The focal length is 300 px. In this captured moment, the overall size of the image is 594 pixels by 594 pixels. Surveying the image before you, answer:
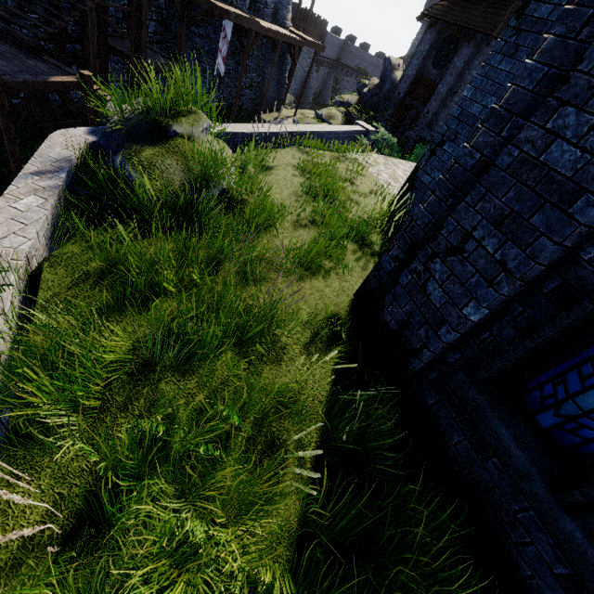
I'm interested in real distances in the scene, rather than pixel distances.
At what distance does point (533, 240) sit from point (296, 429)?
8.75 feet

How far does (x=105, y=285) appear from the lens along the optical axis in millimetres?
3303

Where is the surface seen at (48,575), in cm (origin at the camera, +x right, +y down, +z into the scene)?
(-146, 164, 175)

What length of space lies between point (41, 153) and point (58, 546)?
5.08m

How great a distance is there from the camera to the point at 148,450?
221 centimetres

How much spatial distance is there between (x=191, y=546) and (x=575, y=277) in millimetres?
3521

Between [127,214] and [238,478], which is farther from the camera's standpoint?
[127,214]

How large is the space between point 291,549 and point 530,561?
2.16 metres

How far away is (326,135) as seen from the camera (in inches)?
492

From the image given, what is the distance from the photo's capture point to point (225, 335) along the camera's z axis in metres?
3.35

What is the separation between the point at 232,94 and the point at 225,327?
80.2ft

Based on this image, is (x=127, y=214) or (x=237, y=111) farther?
(x=237, y=111)

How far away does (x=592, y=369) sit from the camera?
92.8 inches

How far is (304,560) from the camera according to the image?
6.81 ft

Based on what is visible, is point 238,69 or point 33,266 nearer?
point 33,266

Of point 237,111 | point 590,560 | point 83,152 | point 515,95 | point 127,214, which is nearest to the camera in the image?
point 590,560

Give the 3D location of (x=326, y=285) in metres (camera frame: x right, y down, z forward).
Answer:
(0.47, -0.19, 4.75)

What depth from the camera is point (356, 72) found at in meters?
49.0

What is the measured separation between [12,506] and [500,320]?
13.6 feet

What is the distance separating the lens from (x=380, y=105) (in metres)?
24.1

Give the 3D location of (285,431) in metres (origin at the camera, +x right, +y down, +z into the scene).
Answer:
(-0.11, 1.30, 2.87)

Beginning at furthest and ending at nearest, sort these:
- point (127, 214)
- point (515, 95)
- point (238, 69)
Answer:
point (238, 69)
point (127, 214)
point (515, 95)

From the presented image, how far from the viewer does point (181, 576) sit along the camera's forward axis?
6.03ft
